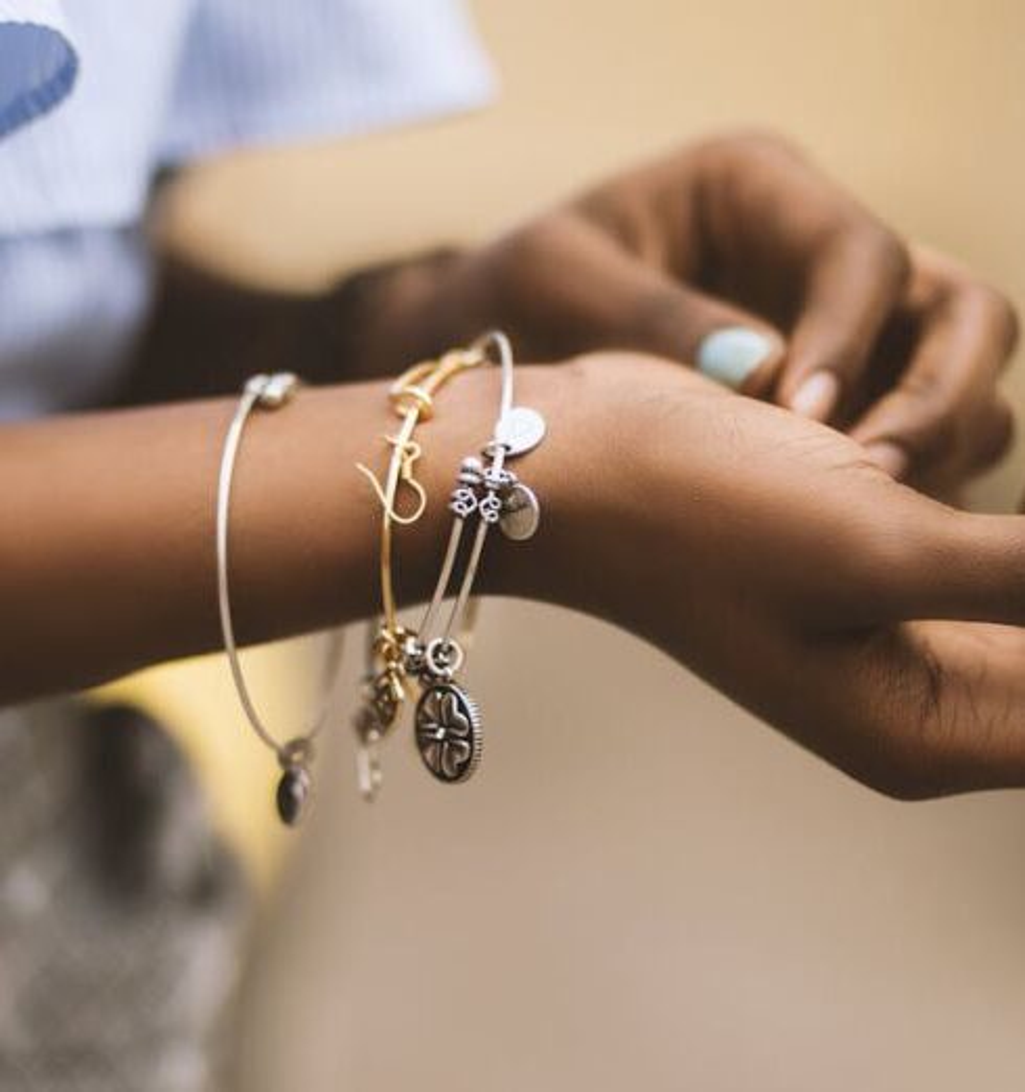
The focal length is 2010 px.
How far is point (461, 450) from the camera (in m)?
0.317
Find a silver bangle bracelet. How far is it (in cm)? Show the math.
Pixel: (438, 643)
Edge pixels: (434, 772), (505, 337)
Size in pixels = √((505 - 434)² + (772 - 337)²) = 441 px
Physical size ≈ 6.8 cm
Distance = focal length · physical size / size in pixels = 2010 · 6.8 / 441 = 31.0 cm
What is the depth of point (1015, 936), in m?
0.411
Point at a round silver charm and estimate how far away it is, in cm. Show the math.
Pixel: (448, 733)
Edge pixels: (440, 683), (457, 783)
Size in pixels = √((457 - 440)² + (783 - 683)²) = 101 px
Physical size ≈ 1.6 cm
Distance = focal length · physical size / size in pixels = 2010 · 1.6 / 101 = 31.8 cm
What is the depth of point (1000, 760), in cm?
29.4
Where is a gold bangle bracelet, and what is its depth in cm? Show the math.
Pixel: (398, 475)
Edge pixels: (365, 793), (427, 362)
Size in pixels = √((427 - 365)² + (793 - 362)²) = 435 px
Physical size ≈ 7.0 cm
Distance = focal length · physical size / size in pixels = 2010 · 7.0 / 435 = 32.3 cm
